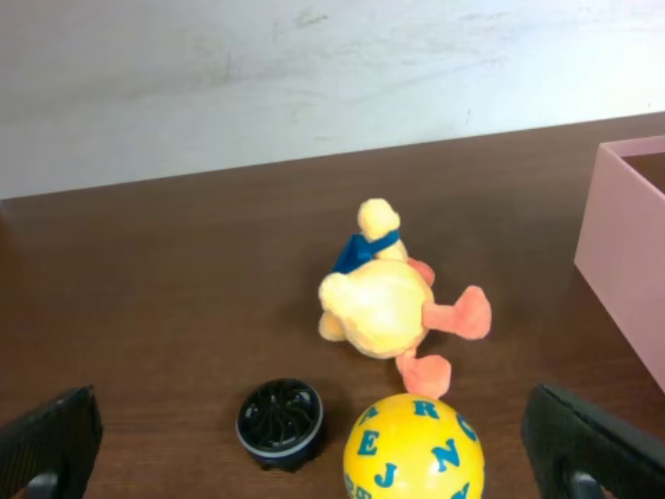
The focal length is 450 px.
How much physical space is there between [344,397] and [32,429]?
239 mm

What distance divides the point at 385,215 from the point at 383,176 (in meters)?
0.24

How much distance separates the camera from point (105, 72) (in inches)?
22.21

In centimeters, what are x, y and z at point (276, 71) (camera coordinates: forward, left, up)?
(56.1, 7.1, 22.3)

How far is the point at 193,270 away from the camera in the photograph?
17.24 inches

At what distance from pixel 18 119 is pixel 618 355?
732mm

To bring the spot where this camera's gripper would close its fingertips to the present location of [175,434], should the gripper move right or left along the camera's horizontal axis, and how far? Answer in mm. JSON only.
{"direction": "left", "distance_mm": 98}

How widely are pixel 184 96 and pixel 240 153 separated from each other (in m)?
0.10

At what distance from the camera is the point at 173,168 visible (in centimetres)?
63.6

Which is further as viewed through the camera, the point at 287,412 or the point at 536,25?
the point at 536,25

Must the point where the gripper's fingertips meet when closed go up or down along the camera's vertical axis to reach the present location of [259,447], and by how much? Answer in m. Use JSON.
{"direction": "down", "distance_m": 0.076}

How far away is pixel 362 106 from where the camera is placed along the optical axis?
1.915ft

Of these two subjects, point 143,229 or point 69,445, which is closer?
point 69,445

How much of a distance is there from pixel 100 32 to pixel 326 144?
312 millimetres

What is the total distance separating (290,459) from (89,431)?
0.584 ft

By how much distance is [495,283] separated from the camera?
0.36 meters

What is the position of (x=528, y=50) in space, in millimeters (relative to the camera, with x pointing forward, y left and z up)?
(545, -234, 238)

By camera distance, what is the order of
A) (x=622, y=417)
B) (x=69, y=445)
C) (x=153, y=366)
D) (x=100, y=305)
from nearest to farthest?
(x=69, y=445), (x=622, y=417), (x=153, y=366), (x=100, y=305)

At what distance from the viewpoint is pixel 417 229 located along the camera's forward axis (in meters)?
0.45

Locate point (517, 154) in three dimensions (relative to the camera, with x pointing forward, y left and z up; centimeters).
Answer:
(54.6, -22.1, 11.4)

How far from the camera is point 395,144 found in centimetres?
61.3

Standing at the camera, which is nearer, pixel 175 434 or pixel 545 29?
pixel 175 434

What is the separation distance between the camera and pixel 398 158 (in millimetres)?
583

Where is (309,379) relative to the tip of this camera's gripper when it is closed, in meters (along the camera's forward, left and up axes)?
(0.216, 0.011, -0.056)

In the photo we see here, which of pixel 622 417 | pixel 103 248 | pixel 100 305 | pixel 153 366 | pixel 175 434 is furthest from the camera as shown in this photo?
pixel 103 248

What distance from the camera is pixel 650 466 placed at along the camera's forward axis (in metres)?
0.06

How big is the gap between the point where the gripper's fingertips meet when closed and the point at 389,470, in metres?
0.13
